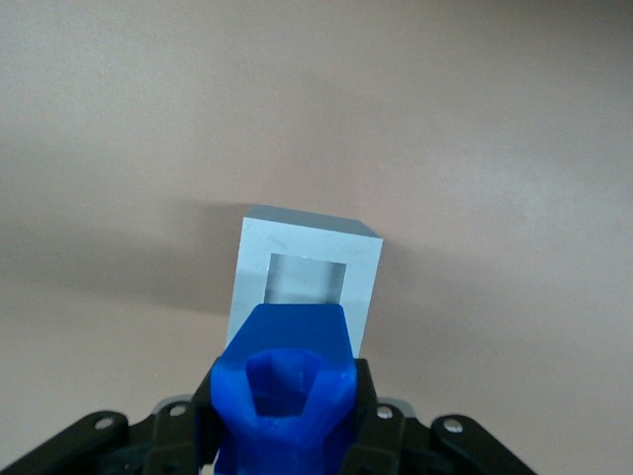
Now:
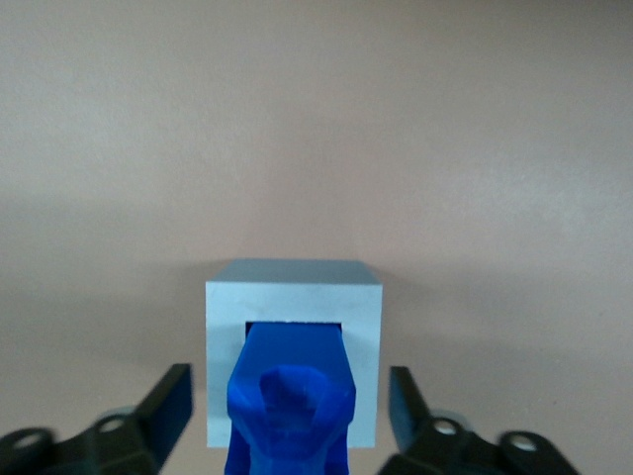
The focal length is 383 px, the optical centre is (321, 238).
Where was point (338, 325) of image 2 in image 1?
[343, 265]
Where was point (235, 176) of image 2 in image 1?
[262, 133]
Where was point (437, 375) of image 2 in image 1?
[408, 321]
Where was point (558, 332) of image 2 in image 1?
[509, 297]
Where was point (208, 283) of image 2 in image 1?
[245, 218]
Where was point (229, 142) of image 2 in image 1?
[260, 102]
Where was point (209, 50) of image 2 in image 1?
[251, 16]
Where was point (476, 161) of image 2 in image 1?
[466, 148]
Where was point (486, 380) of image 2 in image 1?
[446, 329]
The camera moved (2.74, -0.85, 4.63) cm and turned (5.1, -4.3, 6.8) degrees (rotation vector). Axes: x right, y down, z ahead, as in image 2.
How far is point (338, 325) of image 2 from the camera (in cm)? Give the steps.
In image 1: (343, 265)
Lens distortion: small
With the camera's turn undone = (343, 265) rotated by (-5.1, 4.3, -6.8) degrees = (377, 295)
Parallax in x = 377 - 338 = 39 px
Pixels from centre = 377 - 321 = 56 px
Depth = (focal length × move right - pixels from centre × move ahead) / parallax = (383 × 2.74 - 56 × 4.63) / 39 = (1049.42 - 259.28) / 39 = 790.14 / 39 = 20.3 cm
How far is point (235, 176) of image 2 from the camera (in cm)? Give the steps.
In image 1: (262, 133)
Lens distortion: small
With the camera's turn undone = (262, 133) rotated by (-5.1, 4.3, -6.8) degrees = (282, 175)
Parallax in x = 282 - 235 = 47 px
Pixels from centre = 282 - 321 = -39 px
Depth = (focal length × move right - pixels from centre × move ahead) / parallax = (383 × 2.74 - (-39) × 4.63) / 47 = (1049.42 - (-180.57)) / 47 = 1229.99 / 47 = 26.2 cm
